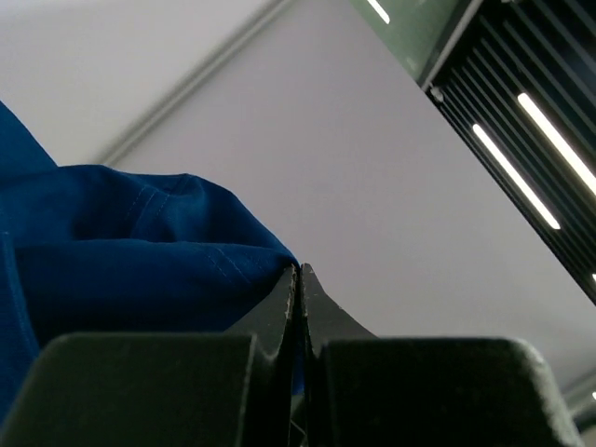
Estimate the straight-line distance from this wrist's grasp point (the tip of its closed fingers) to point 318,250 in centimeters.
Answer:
67.4

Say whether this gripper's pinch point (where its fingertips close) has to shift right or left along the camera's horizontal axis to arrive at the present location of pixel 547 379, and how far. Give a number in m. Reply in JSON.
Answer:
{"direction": "right", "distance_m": 0.024}

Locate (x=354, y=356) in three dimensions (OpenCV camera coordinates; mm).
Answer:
(5, 12, 33)

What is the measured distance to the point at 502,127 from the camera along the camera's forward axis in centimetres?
293.0

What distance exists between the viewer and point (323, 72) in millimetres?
809

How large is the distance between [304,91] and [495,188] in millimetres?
467

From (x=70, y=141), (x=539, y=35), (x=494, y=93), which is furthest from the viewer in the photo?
(x=494, y=93)

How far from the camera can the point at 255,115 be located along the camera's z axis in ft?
2.722

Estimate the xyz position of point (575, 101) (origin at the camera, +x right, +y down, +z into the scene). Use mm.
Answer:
(1629, -746, 2143)

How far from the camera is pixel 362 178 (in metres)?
0.804

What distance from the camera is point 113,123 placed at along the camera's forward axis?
2.576 feet

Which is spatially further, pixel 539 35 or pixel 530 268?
pixel 539 35

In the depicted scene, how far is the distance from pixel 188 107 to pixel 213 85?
7.9 cm

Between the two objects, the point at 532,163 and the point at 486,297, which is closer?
the point at 486,297

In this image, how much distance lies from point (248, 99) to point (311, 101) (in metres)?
0.146

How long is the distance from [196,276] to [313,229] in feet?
2.238

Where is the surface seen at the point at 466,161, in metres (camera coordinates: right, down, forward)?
(0.354, -0.139, 0.776)

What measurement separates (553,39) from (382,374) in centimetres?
259.1

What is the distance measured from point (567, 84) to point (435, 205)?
1.995m

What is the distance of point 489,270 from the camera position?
0.777 m

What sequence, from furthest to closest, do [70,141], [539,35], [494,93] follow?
1. [494,93]
2. [539,35]
3. [70,141]

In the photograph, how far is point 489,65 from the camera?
2560mm

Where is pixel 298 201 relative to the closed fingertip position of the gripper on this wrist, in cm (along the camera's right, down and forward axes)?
(-0.4, -7.4, 67.4)

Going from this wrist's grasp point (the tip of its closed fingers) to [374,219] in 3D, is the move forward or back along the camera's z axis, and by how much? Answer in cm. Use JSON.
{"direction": "forward", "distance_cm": 65.4}

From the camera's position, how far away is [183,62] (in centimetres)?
78.0

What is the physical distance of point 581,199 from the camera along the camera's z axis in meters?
2.652
